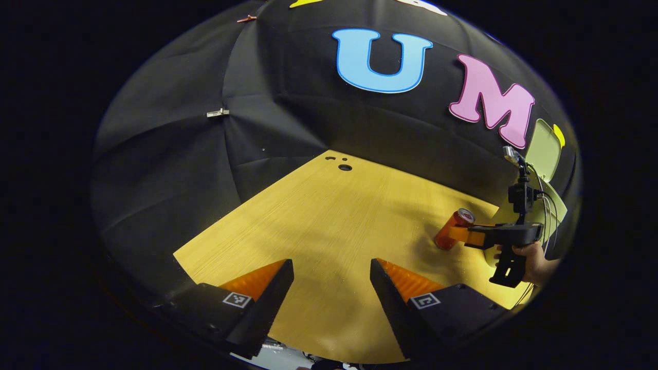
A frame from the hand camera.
camera depth of the point at (387, 183) (centimetres) ... 57.9
closest between the point at (273, 163) and the can at (445, 240) ... can at (445, 240)
range to the point at (454, 107) (centimetres) ... 34.6
less depth (the point at (227, 147) vs the point at (343, 244)) ... point at (343, 244)
true distance the point at (441, 226) to the can at (445, 240) (centimetres) ... 11.6
straight-line distance the point at (387, 183) to the point at (378, 152) (centimetres) ... 15.3
the point at (441, 226) or the point at (378, 152) in front ... point at (441, 226)
